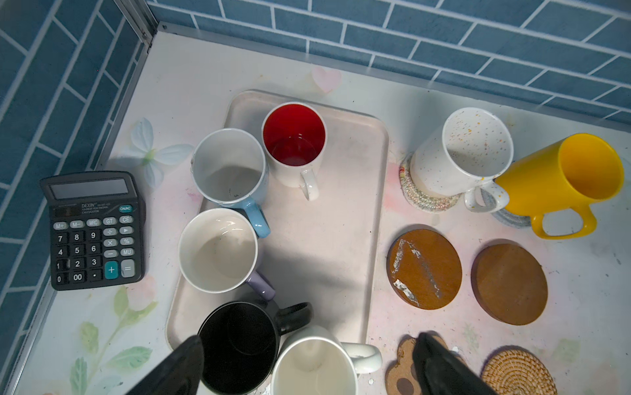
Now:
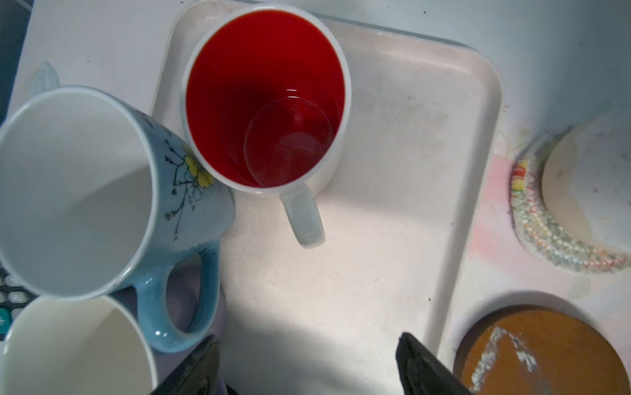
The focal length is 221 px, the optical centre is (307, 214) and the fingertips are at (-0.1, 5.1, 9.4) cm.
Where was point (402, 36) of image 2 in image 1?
[344, 111]
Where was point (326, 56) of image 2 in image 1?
[317, 121]
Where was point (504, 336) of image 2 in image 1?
[405, 243]
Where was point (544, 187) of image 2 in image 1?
[411, 175]
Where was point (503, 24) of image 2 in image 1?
[387, 108]
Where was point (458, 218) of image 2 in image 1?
[378, 191]
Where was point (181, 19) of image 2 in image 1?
[234, 100]
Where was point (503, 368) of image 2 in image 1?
[407, 258]
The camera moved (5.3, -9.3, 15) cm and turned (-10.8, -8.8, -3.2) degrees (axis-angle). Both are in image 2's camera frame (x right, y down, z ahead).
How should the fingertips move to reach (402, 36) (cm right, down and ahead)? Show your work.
Same point in image 1: (344, 111)
Lens distortion: small, but non-square pixels can throw off triangulation
Estimated depth ≈ 17.6 cm
Right of the camera ≈ 7.6 cm
Down from the camera ≈ -13.3 cm
Offset = (right, down, depth) − fingertips = (7.6, -13.3, 17.6) − (-0.1, 5.1, 9.4) = (7.7, -18.4, 8.2) cm
Would the fingertips close on that exact spot? no
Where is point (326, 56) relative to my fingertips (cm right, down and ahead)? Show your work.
Same point in image 1: (317, 121)
Lens distortion: small, but non-square pixels can throw off triangulation
Estimated depth ≈ 11.5 cm
Right of the camera ≈ 1.0 cm
Down from the camera ≈ -7.7 cm
Offset = (right, down, depth) − fingertips = (1.0, -7.7, 11.5) − (-0.1, 5.1, 9.4) = (1.1, -12.8, 2.1) cm
Would the fingertips close on that exact spot? no
